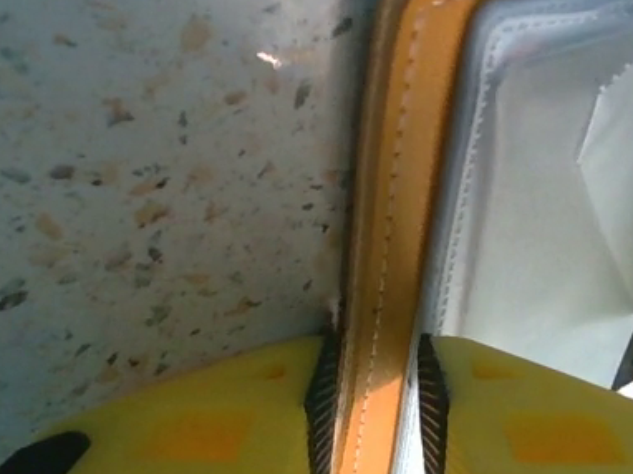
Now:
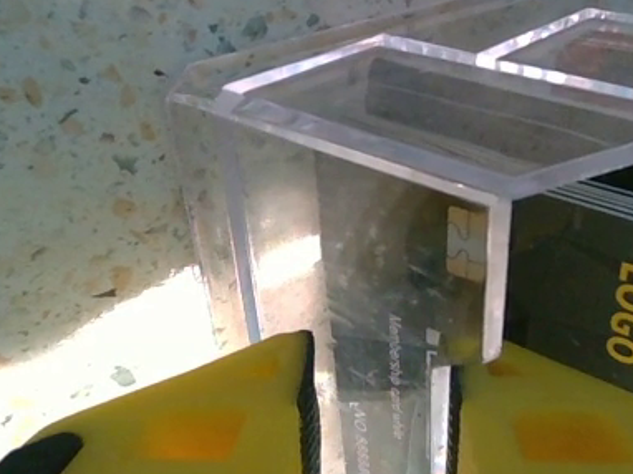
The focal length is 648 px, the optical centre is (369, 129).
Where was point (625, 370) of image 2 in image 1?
moved
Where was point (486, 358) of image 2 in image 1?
moved
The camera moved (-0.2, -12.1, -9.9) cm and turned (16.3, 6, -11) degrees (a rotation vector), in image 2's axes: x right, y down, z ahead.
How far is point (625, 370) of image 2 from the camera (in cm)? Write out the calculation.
Same point in image 1: it moved, so can't triangulate
Estimated depth: about 8.4 cm
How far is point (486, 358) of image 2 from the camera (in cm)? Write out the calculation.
Same point in image 1: it moved, so can't triangulate
Estimated depth: about 7.8 cm
